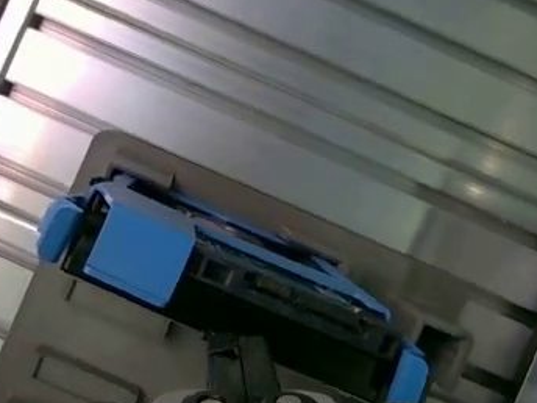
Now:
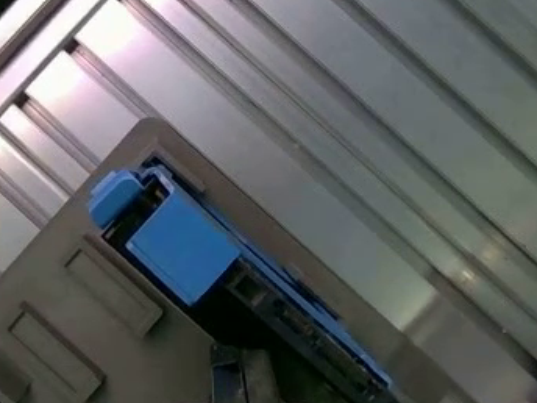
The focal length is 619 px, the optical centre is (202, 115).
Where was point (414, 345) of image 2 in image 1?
[424, 263]
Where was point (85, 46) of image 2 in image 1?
[19, 83]
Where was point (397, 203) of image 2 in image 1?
[365, 135]
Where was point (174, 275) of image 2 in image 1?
[138, 284]
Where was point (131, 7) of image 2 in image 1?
[52, 31]
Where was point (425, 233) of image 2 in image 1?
[401, 154]
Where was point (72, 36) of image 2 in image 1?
[3, 78]
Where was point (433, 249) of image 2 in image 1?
[413, 166]
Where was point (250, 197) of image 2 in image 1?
[224, 175]
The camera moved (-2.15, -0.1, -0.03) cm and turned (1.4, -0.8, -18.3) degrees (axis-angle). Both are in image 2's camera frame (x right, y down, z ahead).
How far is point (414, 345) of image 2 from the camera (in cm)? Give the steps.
In image 1: (424, 263)
Lens distortion: small
With the camera's turn undone = (424, 263) rotated by (-1.4, 0.8, 18.3) degrees = (374, 344)
Disparity in x = 374 - 414 = -40 px
Pixels from centre = 374 - 202 = 172 px
Depth = (focal length * move right - pixels from centre * move ahead) / disparity = (619 * (-2.15) - 172 * (-0.03)) / (-40) = (-1330.85 - (-5.16)) / (-40) = -1325.69 / (-40) = 33.1 cm
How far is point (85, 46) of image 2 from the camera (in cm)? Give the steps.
In image 1: (19, 83)
Lens distortion: small
With the camera's turn undone = (19, 83) rotated by (-1.4, 0.8, 18.3) degrees = (45, 44)
Disparity in x = 45 - 85 = -40 px
Pixels from centre = 45 - 202 = -157 px
Depth = (focal length * move right - pixels from centre * move ahead) / disparity = (619 * (-2.15) - (-157) * (-0.03)) / (-40) = (-1330.85 - 4.71) / (-40) = -1335.56 / (-40) = 33.4 cm
